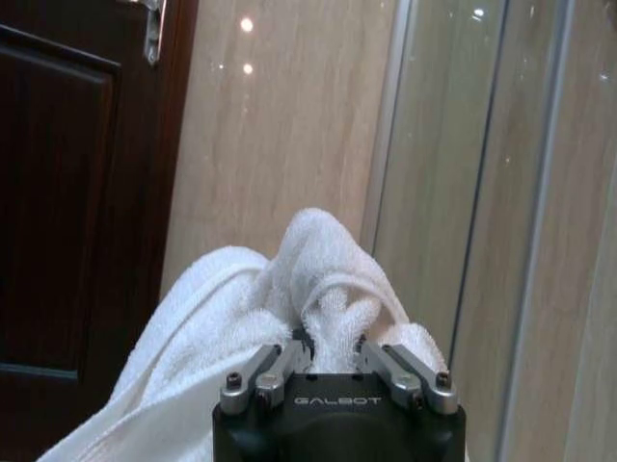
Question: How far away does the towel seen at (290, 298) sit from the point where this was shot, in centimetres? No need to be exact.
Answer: 21 cm

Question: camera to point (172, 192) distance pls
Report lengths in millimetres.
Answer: 793 mm

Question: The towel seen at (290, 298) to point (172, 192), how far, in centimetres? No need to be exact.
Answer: 68 cm

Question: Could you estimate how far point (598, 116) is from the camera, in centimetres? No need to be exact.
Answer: 105 cm

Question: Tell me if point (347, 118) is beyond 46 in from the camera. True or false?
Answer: false

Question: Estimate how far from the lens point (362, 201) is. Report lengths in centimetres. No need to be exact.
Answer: 91 cm

